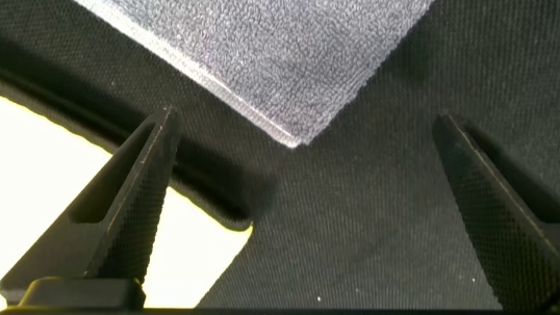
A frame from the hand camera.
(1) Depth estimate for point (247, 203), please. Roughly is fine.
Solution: Roughly 0.16 metres.
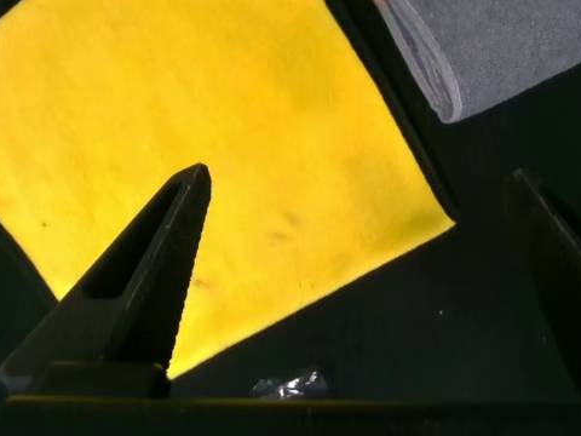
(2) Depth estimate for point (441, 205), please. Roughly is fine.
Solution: Roughly 0.26 metres.
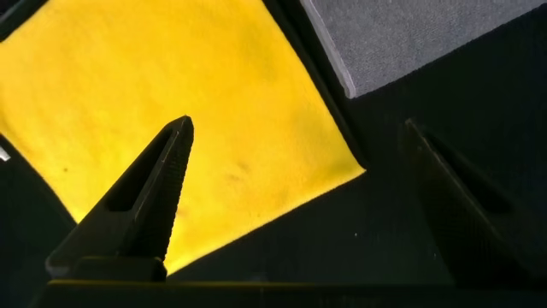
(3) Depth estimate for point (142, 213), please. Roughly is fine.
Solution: Roughly 0.08 metres.
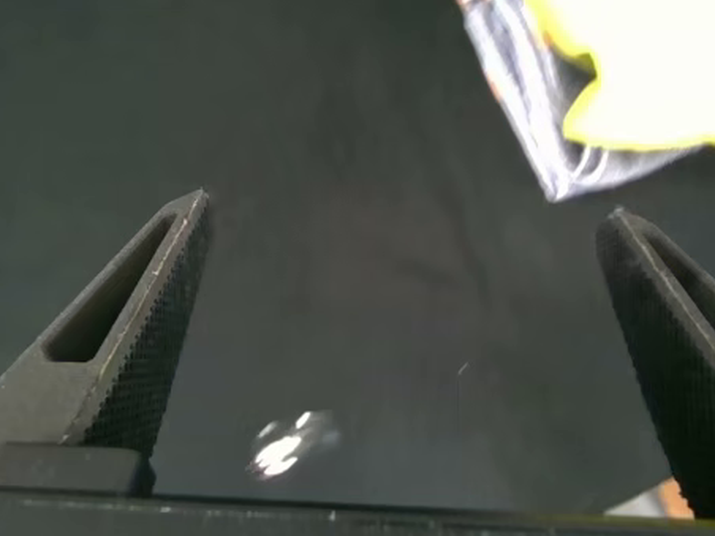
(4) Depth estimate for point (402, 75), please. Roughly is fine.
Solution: Roughly 0.38 metres.
